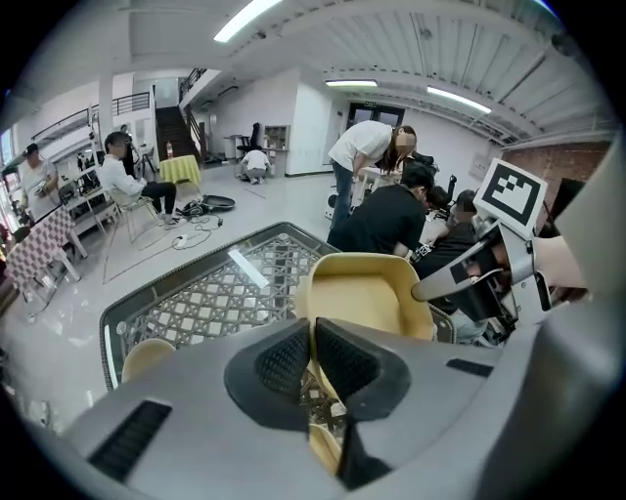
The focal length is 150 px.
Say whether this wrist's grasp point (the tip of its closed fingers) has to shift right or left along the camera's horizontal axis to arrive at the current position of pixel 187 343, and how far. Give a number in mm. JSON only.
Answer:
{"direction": "left", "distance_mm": 227}

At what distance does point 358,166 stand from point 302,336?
50.77 inches

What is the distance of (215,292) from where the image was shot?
282 mm

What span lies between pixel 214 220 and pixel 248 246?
159.6cm

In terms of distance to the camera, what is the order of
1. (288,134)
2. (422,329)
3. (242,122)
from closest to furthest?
(422,329) → (288,134) → (242,122)

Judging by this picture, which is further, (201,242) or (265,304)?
(201,242)

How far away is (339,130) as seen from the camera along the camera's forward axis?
3.94 metres

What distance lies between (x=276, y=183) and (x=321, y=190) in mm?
1000

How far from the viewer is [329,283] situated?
145 mm

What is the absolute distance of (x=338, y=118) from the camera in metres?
3.63

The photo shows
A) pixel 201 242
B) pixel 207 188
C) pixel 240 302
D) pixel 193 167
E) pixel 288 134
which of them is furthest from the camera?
pixel 288 134

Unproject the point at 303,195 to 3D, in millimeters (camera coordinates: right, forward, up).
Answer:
(-121, 2616, 947)

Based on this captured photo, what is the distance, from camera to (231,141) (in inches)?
144.58

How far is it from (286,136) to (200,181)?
2166 millimetres

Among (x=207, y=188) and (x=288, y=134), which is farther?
(x=288, y=134)

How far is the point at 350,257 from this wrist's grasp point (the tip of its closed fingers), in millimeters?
65

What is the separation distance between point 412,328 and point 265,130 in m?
4.48

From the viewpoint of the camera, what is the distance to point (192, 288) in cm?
27.4

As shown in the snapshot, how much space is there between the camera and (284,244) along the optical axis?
434 millimetres

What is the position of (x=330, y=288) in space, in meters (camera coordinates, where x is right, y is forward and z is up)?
(0.020, 0.143, -0.041)

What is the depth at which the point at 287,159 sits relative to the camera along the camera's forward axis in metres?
3.31

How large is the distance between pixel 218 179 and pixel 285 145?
1.75 meters

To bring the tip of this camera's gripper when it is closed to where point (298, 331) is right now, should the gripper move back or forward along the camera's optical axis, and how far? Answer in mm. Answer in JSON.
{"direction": "back", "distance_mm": 25}

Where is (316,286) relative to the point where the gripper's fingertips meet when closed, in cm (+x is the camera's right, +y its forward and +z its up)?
(-0.2, 2.8, 1.5)

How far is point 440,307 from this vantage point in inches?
19.24

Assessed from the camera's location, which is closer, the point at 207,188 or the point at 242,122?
the point at 207,188

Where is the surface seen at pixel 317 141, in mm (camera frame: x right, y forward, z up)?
(196, 3533, 2924)
